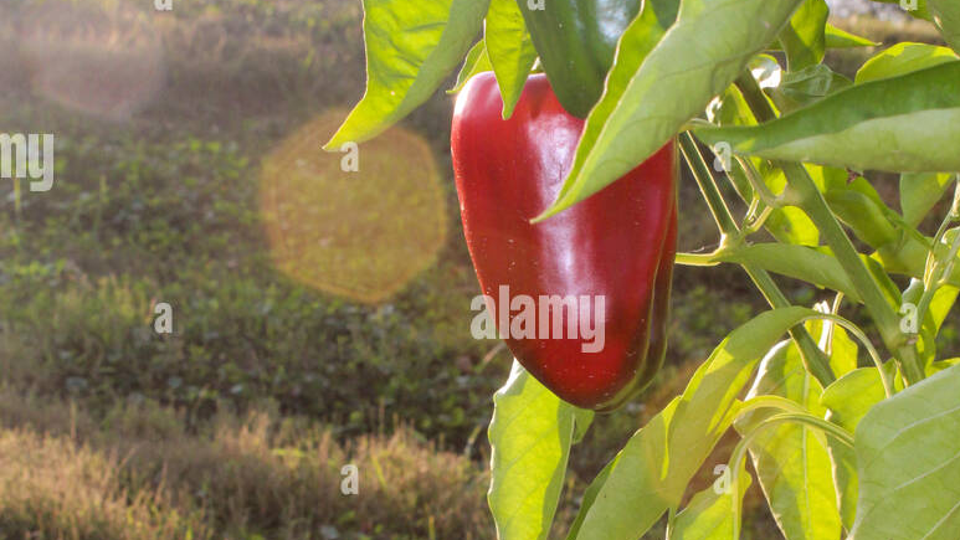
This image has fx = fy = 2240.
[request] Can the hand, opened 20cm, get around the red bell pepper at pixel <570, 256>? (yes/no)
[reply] yes
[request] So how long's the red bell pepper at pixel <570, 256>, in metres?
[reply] My estimate is 0.124m.
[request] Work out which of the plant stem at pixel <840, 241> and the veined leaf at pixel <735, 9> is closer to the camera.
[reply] The veined leaf.
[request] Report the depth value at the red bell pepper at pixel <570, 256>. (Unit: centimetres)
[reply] Close to 79.1cm.
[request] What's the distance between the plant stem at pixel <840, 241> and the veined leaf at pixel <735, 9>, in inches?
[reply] That's roughly 6.6in.
